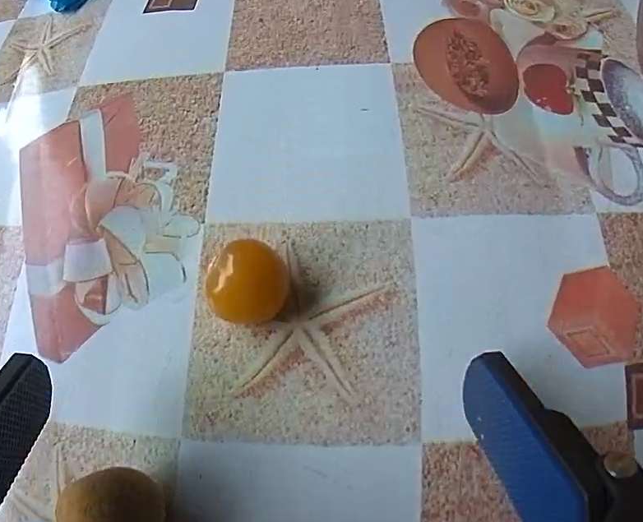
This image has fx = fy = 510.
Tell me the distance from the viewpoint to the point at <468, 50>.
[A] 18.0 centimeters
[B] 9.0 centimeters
[A]
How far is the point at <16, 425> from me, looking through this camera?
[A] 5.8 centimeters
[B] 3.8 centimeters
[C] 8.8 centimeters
[C]
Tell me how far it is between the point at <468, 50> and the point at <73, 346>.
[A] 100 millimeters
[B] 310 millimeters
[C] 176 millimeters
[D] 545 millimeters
[C]
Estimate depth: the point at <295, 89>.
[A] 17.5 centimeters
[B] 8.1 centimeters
[A]
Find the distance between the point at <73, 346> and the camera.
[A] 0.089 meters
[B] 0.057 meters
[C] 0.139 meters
[C]
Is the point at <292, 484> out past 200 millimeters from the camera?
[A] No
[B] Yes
[A]
